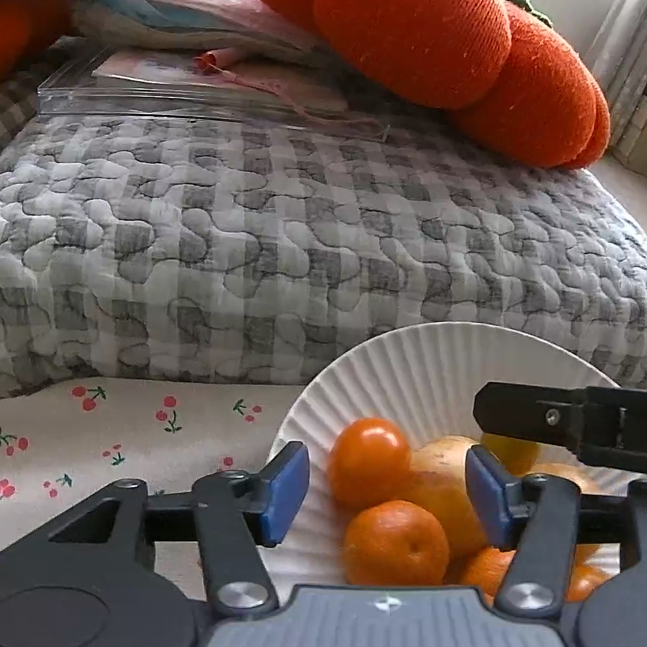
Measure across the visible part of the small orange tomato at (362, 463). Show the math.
Real size ≈ 3.3 cm
Endpoints: (326, 476), (410, 447)
Size in the image = sqrt((410 - 326)^2 + (476 - 447)^2) = 89 px
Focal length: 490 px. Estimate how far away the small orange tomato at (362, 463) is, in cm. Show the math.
Depth = focal length * real size / size in the image = 490 * 3.3 / 89 = 18.2 cm
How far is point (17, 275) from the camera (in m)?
0.17
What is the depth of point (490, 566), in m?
0.17
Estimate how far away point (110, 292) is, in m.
0.18
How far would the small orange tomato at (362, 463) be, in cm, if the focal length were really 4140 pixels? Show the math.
Depth = focal length * real size / size in the image = 4140 * 3.3 / 89 = 153.5 cm
